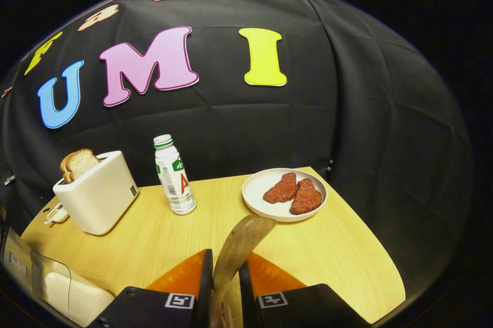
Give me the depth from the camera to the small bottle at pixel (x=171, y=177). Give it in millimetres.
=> 345
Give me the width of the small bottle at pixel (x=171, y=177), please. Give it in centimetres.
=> 6.0
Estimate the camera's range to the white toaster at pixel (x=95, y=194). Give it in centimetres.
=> 31.0
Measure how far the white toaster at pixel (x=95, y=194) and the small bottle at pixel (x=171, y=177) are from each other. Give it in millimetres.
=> 200
